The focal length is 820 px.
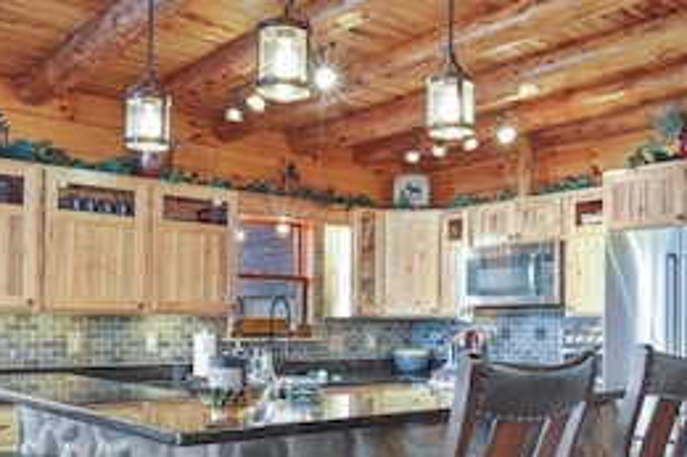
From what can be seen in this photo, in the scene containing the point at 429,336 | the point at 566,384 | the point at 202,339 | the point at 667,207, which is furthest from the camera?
the point at 429,336

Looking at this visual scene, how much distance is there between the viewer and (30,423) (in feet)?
9.84

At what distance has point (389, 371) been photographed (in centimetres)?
641

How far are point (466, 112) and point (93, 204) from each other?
108 inches

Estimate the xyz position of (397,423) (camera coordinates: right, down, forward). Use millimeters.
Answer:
(138, 498, 2010)

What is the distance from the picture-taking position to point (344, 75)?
485cm

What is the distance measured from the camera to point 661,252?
4238 mm

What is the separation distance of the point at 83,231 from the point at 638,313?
10.2 ft

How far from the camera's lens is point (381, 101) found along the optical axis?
5604 mm

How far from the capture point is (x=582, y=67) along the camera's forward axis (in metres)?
4.36

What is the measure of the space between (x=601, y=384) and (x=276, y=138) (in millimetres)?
3111

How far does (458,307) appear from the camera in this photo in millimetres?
5897

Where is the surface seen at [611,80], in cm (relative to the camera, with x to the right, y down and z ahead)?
(157, -84, 484)

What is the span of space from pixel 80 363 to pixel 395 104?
262 centimetres

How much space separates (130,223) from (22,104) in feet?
3.11

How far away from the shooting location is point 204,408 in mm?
2156

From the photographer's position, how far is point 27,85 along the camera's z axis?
4914 mm

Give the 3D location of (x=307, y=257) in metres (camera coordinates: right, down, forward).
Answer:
(-0.26, 0.24, 6.04)

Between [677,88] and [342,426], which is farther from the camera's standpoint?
[677,88]

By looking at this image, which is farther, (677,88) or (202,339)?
(677,88)

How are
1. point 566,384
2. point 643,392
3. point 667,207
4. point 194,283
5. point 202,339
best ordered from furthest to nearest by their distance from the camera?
point 194,283 > point 667,207 > point 202,339 > point 643,392 > point 566,384

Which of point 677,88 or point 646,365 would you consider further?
point 677,88

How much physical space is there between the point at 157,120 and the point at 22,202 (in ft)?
6.11
